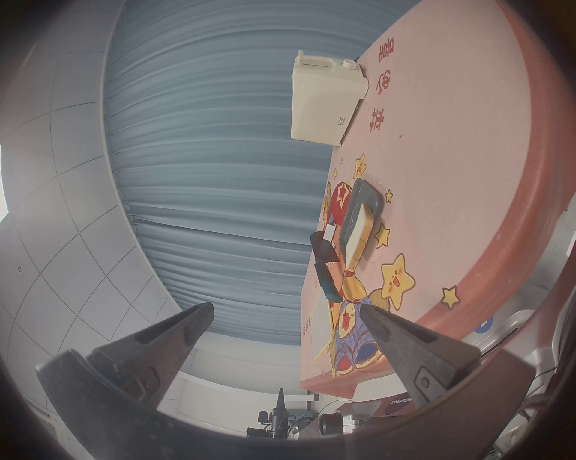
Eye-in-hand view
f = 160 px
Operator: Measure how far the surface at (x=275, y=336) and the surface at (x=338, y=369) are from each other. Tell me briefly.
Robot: Roughly 313 cm in a straight line.
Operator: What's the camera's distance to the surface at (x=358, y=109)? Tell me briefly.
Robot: Looks like 29 cm.
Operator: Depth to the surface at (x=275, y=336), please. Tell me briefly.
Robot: Roughly 276 cm from the viewpoint.
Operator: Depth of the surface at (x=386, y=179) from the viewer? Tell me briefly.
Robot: The depth is 20 cm.
